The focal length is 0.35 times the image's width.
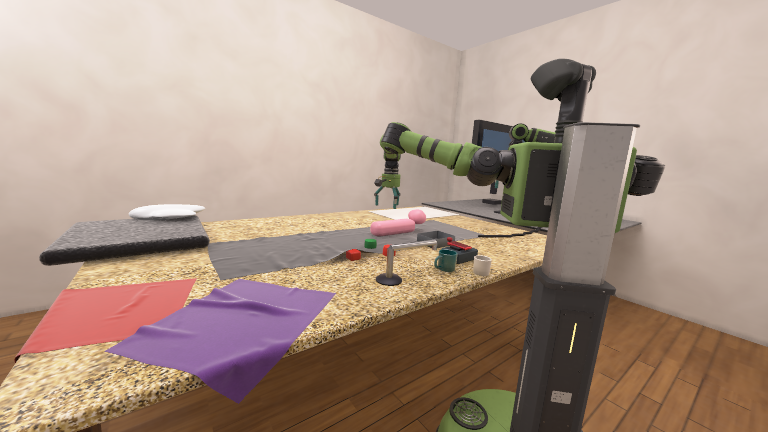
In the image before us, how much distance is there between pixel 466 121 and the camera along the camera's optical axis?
390.7cm

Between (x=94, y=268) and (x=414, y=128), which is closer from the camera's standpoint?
(x=94, y=268)

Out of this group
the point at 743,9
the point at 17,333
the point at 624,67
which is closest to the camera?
the point at 17,333

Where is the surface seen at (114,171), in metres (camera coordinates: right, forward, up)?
(-1.932, 2.096, 0.319)

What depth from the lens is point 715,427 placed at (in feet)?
4.47

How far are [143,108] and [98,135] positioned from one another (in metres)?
0.33

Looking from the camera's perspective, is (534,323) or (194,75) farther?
(194,75)

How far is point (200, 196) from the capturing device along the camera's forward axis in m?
2.44

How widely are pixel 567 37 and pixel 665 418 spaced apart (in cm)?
314.1

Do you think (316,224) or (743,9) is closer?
(316,224)

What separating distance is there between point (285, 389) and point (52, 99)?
231.6 cm

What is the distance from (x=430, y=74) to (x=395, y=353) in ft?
10.67

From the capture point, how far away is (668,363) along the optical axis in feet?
5.92

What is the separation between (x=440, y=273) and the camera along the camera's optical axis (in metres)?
1.14

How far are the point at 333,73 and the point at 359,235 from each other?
203.7 centimetres

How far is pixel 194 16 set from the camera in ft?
7.21

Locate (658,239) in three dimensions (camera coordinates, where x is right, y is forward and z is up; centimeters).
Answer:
(230.3, 245.4, -19.7)

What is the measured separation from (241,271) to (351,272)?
393mm

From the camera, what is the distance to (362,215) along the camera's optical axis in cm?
218.7

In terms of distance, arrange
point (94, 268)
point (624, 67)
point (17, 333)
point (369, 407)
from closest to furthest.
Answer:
point (94, 268) → point (369, 407) → point (17, 333) → point (624, 67)

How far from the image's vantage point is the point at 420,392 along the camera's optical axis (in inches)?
58.05

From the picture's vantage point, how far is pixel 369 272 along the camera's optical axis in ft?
3.64

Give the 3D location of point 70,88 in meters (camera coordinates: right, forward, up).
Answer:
(-2.035, 1.898, 0.827)
